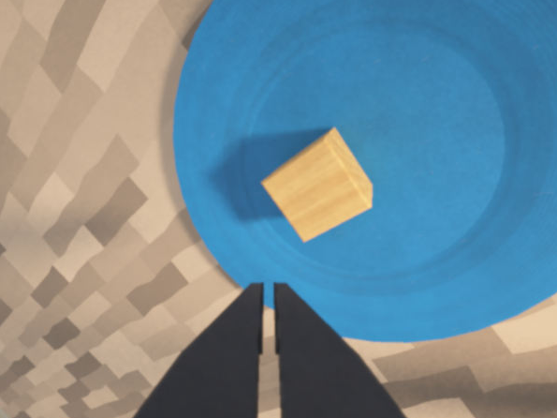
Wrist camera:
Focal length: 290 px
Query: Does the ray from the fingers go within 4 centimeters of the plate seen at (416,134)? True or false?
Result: False.
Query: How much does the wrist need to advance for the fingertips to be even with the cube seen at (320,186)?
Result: 1.7 inches.
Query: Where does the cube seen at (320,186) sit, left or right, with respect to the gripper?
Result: Right.
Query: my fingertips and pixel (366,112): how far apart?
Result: 4.8 inches.
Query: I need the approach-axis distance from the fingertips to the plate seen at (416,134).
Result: 2.8 inches.
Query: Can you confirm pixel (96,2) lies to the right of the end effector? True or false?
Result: False.
